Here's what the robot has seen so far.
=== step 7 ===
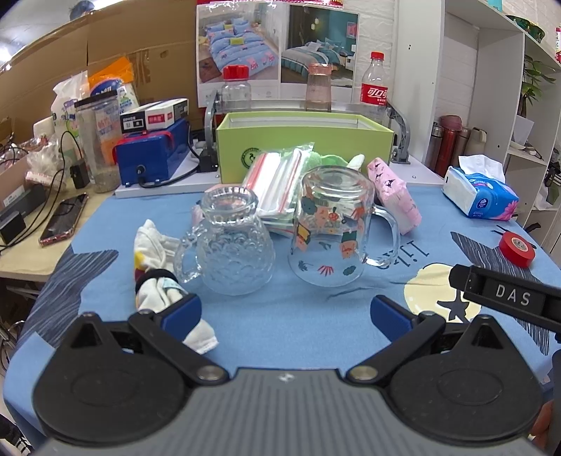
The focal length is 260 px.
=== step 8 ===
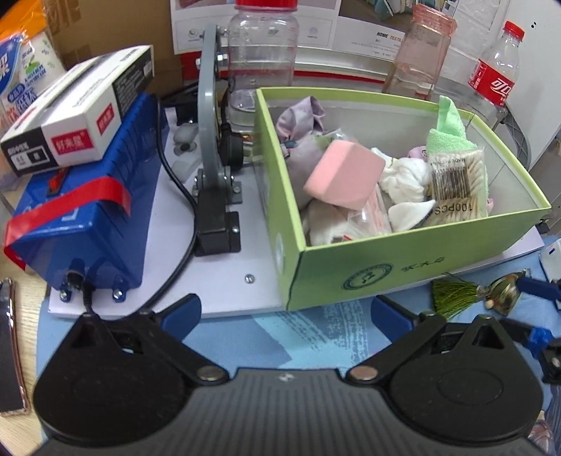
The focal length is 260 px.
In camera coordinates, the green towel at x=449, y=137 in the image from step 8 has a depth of 21 cm.
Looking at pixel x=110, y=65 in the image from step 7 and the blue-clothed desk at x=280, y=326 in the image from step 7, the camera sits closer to the blue-clothed desk at x=280, y=326 in the image from step 7.
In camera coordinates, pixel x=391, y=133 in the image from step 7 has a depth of 38 cm.
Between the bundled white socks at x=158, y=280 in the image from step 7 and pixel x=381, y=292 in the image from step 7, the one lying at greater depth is pixel x=381, y=292 in the image from step 7.
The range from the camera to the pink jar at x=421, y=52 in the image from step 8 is 21 cm.
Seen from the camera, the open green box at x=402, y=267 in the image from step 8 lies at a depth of 17 cm.
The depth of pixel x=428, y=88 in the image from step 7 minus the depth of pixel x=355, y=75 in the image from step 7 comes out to -13 cm.
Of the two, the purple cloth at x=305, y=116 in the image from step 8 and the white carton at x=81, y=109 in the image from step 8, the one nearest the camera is the white carton.
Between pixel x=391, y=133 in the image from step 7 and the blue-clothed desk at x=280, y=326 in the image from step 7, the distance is 34 cm.
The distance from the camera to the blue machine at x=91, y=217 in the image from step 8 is 12 cm.
